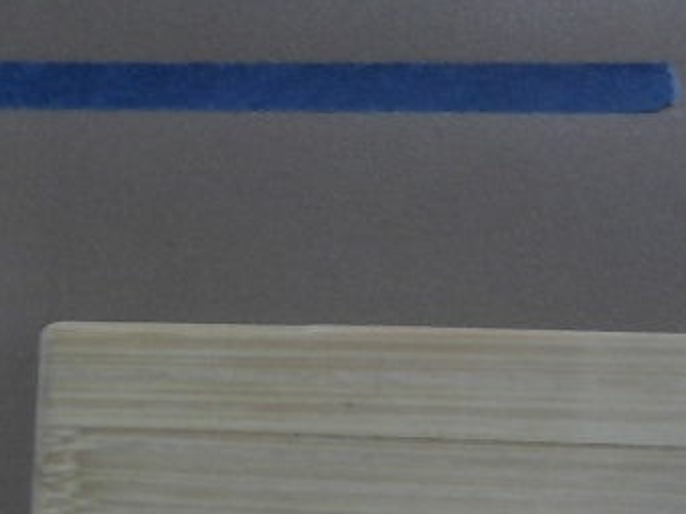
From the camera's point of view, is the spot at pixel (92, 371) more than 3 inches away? yes
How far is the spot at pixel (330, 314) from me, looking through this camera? ~18.6 centimetres
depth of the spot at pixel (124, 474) ~16.8 centimetres
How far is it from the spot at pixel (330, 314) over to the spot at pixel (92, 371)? ~4.7 centimetres
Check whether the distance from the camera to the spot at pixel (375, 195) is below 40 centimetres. yes
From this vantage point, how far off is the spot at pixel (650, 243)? ~18.2 centimetres
